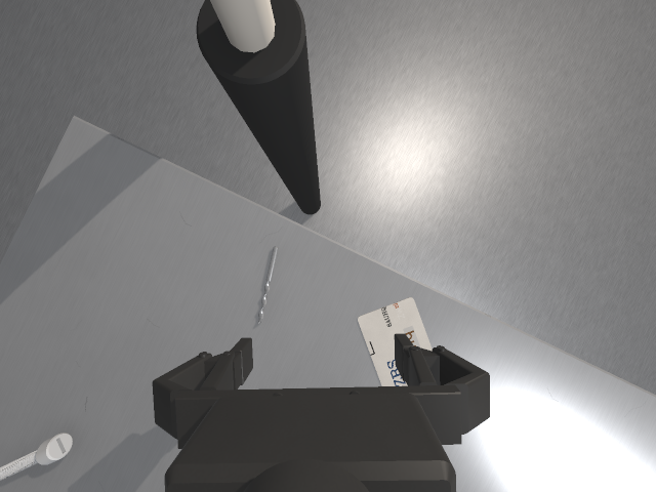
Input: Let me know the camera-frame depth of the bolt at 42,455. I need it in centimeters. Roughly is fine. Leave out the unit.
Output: 19
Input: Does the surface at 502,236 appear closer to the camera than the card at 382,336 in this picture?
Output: no
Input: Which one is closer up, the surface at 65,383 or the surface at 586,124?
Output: surface at 65,383
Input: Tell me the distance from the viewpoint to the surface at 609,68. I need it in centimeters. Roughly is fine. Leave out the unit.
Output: 102
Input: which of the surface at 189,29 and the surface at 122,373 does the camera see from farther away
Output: surface at 189,29
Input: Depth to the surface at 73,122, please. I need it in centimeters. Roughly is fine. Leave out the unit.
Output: 21
